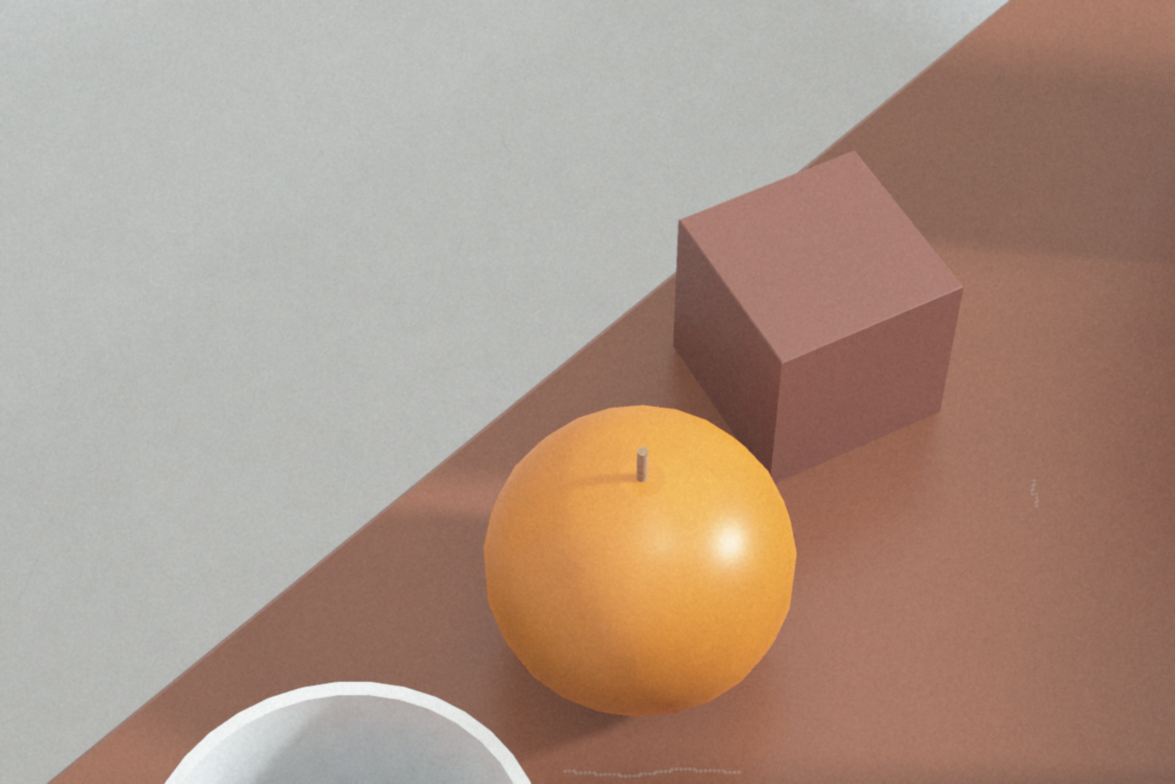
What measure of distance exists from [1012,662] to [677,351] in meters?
0.124

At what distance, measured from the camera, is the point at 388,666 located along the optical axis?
23.38 inches

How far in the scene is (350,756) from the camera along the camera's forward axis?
0.516 metres

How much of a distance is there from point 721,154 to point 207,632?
49.8cm

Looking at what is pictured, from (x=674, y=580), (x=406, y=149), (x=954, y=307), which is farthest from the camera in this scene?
(x=406, y=149)

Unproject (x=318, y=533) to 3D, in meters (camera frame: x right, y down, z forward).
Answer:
(-0.164, 0.086, 1.486)

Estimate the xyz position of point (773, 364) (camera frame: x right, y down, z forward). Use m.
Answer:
(0.045, -0.007, 0.591)

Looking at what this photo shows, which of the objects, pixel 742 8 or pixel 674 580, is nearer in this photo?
pixel 674 580

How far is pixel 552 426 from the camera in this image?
63.8 cm

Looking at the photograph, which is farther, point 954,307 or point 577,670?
point 954,307

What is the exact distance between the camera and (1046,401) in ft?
2.108

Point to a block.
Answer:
[813,315]

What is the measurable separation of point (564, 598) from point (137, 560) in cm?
97.2

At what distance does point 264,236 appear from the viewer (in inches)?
64.21

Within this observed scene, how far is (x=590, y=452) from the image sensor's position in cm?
55.2

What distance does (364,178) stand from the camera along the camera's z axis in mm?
1662

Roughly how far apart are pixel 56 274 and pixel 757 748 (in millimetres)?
1115

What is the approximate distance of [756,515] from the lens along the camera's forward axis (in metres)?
0.551
